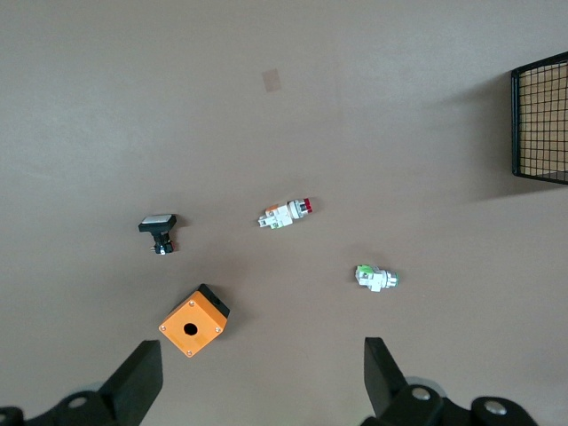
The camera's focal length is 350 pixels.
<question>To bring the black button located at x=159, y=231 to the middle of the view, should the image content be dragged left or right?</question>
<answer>right</answer>
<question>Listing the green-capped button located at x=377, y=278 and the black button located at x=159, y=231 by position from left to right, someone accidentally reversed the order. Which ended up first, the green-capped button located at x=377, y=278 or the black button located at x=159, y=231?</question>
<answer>the green-capped button</answer>
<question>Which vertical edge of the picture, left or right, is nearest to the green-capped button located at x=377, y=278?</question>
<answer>right</answer>
